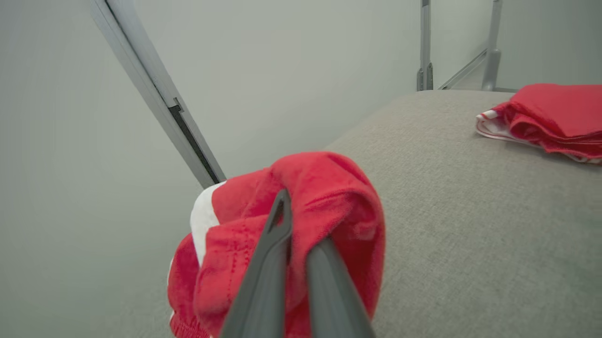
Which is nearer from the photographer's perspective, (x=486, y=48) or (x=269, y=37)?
(x=269, y=37)

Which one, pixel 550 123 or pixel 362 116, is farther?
pixel 362 116

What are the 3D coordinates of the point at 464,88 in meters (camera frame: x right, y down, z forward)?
(0.840, -0.468, 1.173)

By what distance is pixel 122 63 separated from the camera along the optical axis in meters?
0.430

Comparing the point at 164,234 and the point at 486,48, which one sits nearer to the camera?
the point at 164,234

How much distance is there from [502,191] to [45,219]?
0.743 meters

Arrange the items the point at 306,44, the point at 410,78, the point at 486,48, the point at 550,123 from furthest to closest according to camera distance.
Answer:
the point at 486,48, the point at 410,78, the point at 306,44, the point at 550,123

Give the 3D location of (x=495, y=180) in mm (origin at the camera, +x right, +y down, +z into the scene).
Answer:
(215, 1, 251)

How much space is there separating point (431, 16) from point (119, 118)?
1166mm

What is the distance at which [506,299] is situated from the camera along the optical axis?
0.164 metres

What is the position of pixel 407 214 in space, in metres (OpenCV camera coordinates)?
(0.112, 0.038, 0.247)

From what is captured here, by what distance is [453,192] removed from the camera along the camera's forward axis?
10.02 inches

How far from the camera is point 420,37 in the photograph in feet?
3.124

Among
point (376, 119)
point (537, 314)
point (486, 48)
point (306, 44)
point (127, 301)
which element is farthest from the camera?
point (486, 48)

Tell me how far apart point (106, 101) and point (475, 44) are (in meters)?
1.718

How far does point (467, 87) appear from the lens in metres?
1.180

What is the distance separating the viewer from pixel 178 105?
52.0 centimetres

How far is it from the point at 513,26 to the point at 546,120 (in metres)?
0.923

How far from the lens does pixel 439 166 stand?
295 millimetres

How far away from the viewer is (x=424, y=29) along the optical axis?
36.76 inches

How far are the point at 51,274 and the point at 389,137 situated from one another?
73.9 centimetres

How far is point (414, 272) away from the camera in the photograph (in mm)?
197

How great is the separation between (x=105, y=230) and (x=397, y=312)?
60.9 cm
